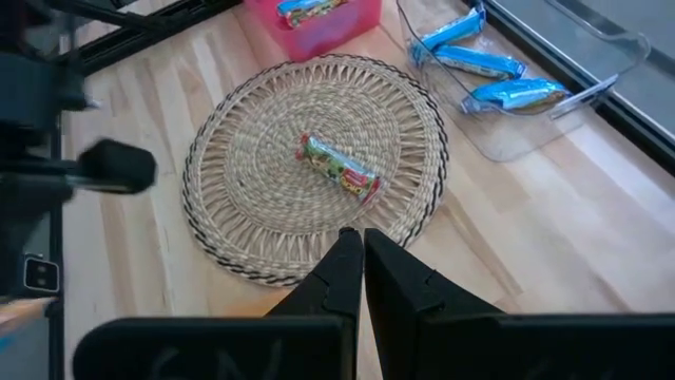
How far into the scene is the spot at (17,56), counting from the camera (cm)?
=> It's about 15.8 cm away.
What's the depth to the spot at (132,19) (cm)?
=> Close to 63.8 cm.
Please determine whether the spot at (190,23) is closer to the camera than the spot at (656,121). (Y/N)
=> N
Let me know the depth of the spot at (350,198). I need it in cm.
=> Maybe 43.1 cm.
